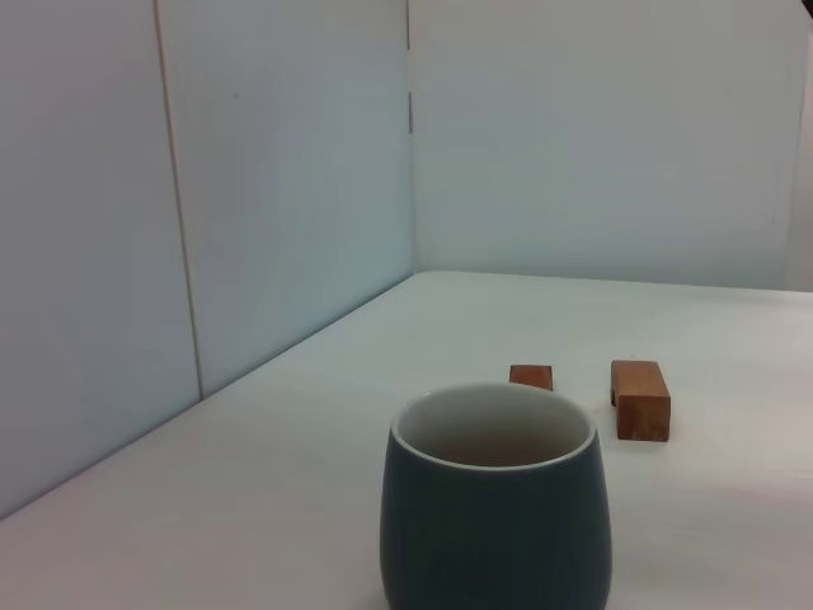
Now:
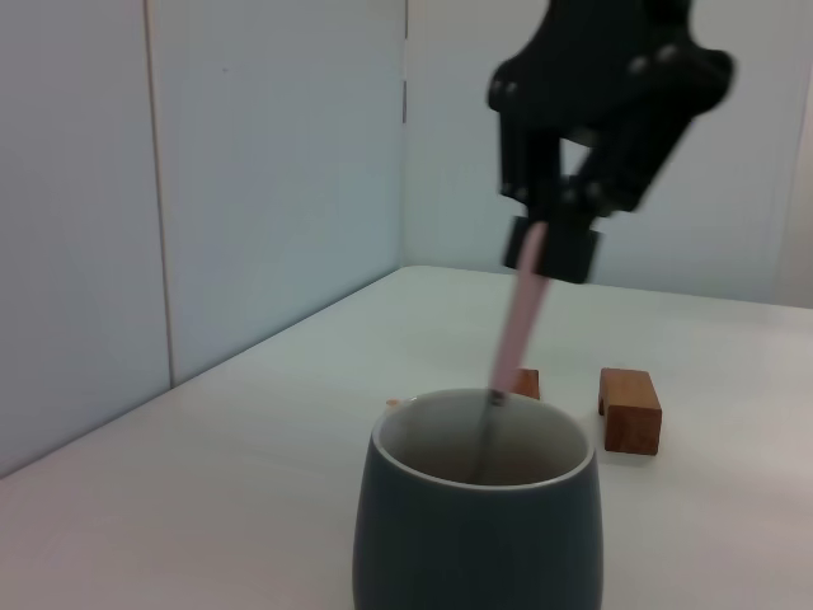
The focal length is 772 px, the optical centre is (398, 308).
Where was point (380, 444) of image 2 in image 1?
[398, 434]
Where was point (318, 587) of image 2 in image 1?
[347, 575]
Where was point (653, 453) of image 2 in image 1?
[664, 439]
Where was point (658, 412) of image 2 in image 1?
[667, 399]
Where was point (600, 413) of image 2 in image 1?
[612, 404]
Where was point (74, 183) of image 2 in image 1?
[103, 209]
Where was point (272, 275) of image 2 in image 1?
[291, 286]
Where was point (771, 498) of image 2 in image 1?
[778, 477]
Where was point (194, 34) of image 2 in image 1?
[208, 62]
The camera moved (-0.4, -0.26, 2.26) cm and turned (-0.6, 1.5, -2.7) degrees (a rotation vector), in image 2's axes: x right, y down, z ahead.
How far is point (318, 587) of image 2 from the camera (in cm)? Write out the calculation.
Match in image 1: (347, 575)
Lens distortion: small
Corrected for the turn = (347, 575) rotated by (0.6, -1.5, 2.7) degrees = (315, 563)
Shift in y = 563 - 587 = -24 px
Pixels from centre = 563 - 308 = 255 px
Depth = (focal length * move down - pixels from centre * move ahead) / shift = (772 * (-0.26) - 255 * 2.26) / (-24) = (-200.72 - 576.3) / (-24) = -777.02 / (-24) = 32.4 cm
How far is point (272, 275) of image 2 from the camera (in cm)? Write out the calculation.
Match in image 1: (291, 286)
Lens distortion: small
Corrected for the turn = (291, 286) rotated by (0.6, -1.5, 2.7) degrees = (272, 272)
Shift in y = 272 - 275 = -3 px, too small to triangulate
Estimated depth ≈ 62.6 cm
